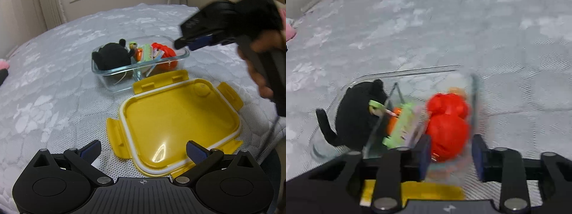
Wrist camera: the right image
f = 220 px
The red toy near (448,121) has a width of 4.3 cm.
